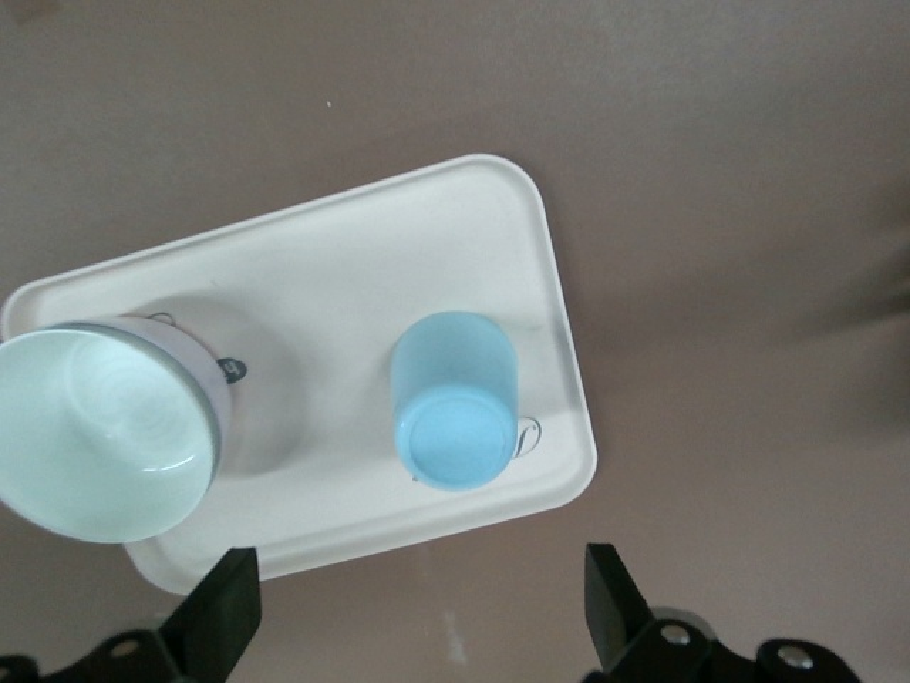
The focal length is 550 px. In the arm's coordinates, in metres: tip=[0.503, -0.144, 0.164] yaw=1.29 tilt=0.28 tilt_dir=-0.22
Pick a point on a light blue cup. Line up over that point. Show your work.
Light blue cup: at (452, 359)
Spot straight below the gripper: (431, 418)
Gap right in the picture ~ 0.010 m
Gap up in the picture ~ 0.015 m
Picture right, in the arm's axes = (cos(yaw), sin(yaw)) = (cos(1.29), sin(1.29)) = (0.277, 0.961)
Picture up, in the arm's axes = (-sin(yaw), cos(yaw)) = (-0.961, 0.277)
Move = gap right * picture right + gap up * picture up = 0.010 * (0.277, 0.961) + 0.015 * (-0.961, 0.277) = (-0.012, 0.014) m
Target = tip + move = (0.503, -0.144) + (-0.012, 0.014) = (0.491, -0.130) m
Distance to move = sqrt((-0.012)**2 + 0.014**2) = 0.018 m
Lined up before moving (within 0.02 m)? 0.018 < 0.02, so yes
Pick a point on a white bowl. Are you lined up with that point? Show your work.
White bowl: at (115, 404)
Spot straight below the gripper: (431, 418)
Gap right in the picture ~ -0.183 m
Gap up in the picture ~ -0.022 m (as if seen from straight overhead; perspective puts the point's pixel above the landing spot)
Picture right, in the arm's axes = (cos(yaw), sin(yaw)) = (cos(1.29), sin(1.29)) = (0.277, 0.961)
Picture up, in the arm's axes = (-sin(yaw), cos(yaw)) = (-0.961, 0.277)
Move = gap right * picture right + gap up * picture up = -0.183 * (0.277, 0.961) + (-0.022) * (-0.961, 0.277) = (-0.030, -0.182) m
Target = tip + move = (0.503, -0.144) + (-0.030, -0.182) = (0.473, -0.326) m
Distance to move = sqrt((-0.030)**2 + (-0.182)**2) = 0.184 m
Lined up (within 0.02 m)? 0.184 >= 0.02, so no
